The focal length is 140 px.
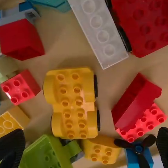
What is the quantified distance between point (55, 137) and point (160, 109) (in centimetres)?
14.8

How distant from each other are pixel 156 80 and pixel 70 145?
0.14 m

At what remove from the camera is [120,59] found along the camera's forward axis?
0.15 metres

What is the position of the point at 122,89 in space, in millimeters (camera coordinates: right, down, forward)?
(50, 7, 178)

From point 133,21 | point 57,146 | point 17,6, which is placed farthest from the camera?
point 57,146

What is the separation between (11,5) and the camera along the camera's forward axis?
157mm

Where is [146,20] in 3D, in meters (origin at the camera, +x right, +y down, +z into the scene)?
(0.059, -0.060, 0.127)

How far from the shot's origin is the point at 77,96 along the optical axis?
16.3 cm

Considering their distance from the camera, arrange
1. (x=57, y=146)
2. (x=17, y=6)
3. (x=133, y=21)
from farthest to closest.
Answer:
(x=57, y=146)
(x=17, y=6)
(x=133, y=21)

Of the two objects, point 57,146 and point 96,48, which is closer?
point 96,48

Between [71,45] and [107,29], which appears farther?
[71,45]

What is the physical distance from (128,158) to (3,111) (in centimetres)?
19.1

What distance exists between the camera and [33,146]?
0.18 m

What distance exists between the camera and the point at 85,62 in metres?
0.17

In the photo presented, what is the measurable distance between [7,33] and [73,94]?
0.310 ft

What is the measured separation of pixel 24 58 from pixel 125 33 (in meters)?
0.12

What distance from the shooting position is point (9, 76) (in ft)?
0.55

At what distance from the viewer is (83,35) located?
160 millimetres

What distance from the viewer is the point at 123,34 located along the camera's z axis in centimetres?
13.9

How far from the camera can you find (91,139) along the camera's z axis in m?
0.19

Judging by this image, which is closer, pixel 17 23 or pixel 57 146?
pixel 17 23

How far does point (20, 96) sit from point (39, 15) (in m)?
0.10

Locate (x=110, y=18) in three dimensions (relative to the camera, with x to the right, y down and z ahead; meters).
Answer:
(0.026, -0.066, 0.139)
